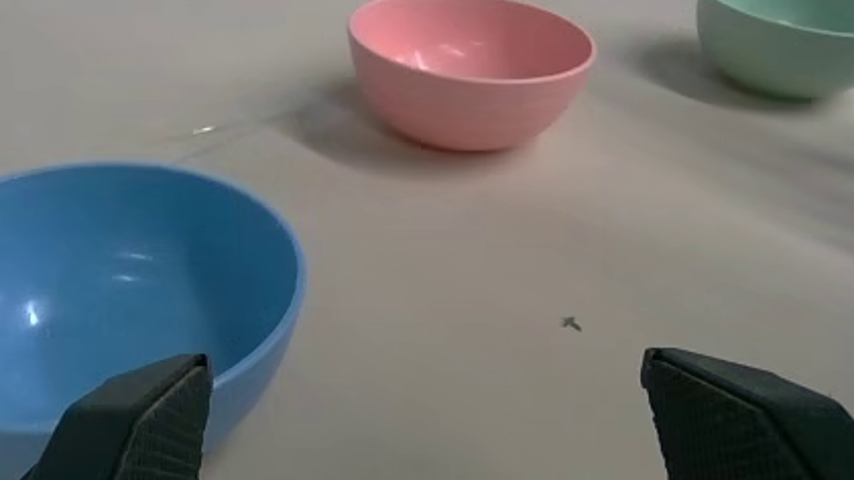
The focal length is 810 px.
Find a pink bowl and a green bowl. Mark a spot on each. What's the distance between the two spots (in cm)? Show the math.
Pink bowl: at (511, 55), depth ≈ 46.0 cm
Green bowl: at (791, 35), depth ≈ 44.9 cm
Gap across the image ≈ 15.8 cm
Depth gap = 46.0 - 44.9 = 1.1 cm
Straight-line distance = √(gap across the image² + depth gap²) = √(15.8² + 1.1²) = 15.8 cm
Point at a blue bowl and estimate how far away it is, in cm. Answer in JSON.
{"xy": [41, 283], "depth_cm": 28.2}
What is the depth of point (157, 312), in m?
0.282
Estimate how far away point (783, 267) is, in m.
0.358
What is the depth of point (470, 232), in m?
0.362
